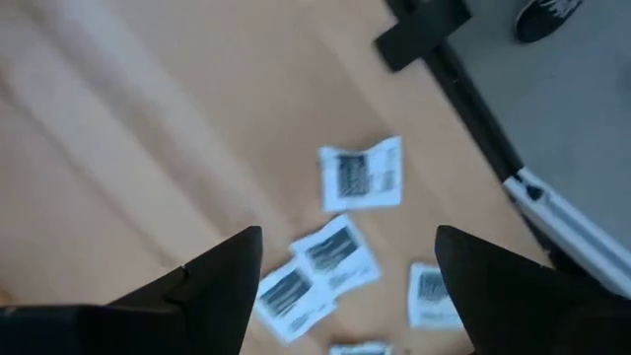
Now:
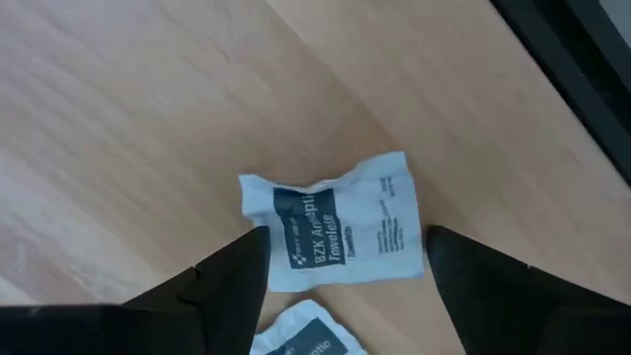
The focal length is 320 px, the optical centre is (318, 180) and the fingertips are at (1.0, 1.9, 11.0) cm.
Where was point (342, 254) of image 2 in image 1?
[365, 190]
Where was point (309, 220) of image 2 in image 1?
[351, 171]
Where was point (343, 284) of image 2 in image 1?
[363, 207]
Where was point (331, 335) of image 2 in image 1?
[352, 237]
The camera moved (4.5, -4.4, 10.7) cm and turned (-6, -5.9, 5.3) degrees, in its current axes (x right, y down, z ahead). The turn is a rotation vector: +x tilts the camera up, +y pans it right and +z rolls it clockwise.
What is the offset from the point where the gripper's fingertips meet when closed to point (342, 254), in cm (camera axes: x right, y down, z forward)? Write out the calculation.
Match in image 1: (365, 190)
Lens distortion: small
Without the rotation = (365, 190) rotated by (6, 5.9, -5.3) degrees = (399, 150)
Shift in y = 150 − 254 = -104 px
Pixels from centre = 150 − 180 = -30 px
Depth = (focal length × move down − pixels from centre × move ahead) ÷ shift = (320 × (-4.4) − (-30) × 10.7) ÷ (-104) = (-1408 − (-321)) ÷ (-104) = -1087 ÷ (-104) = 10.5 cm
Right of the camera = (x − centre x) × depth ÷ focal length = (342 − 318) × 10.5 ÷ 320 = 0.8 cm
Down from the camera = (y − centre y) × depth ÷ focal length = (254 − 180) × 10.5 ÷ 320 = 2.4 cm
Offset = (right, down, depth) − fingertips = (0.8, 2.4, 10.5) − (1.0, 1.9, 11.0) = (-0.2, 0.5, -0.5) cm
Would closing now pinch that exact spot? yes
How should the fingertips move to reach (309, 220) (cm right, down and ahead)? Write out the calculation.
Match in image 1: (351, 171)
Lens distortion: small
Without the rotation = (351, 171) rotated by (6, 5.9, -5.3) degrees = (383, 132)
Shift in y = 132 − 220 = -88 px
Pixels from centre = 132 − 180 = -48 px
Depth = (focal length × move down − pixels from centre × move ahead) ÷ shift = (320 × (-4.4) − (-48) × 10.7) ÷ (-88) = (-1408 − (-513.6)) ÷ (-88) = -894.4 ÷ (-88) = 10.2 cm
Right of the camera = (x − centre x) × depth ÷ focal length = (309 − 318) × 10.2 ÷ 320 = -0.3 cm
Down from the camera = (y − centre y) × depth ÷ focal length = (220 − 180) × 10.2 ÷ 320 = 1.3 cm
Offset = (right, down, depth) − fingertips = (-0.3, 1.3, 10.2) − (1.0, 1.9, 11.0) = (-1.3, -0.6, -0.8) cm
Would closing now pinch that exact spot? yes
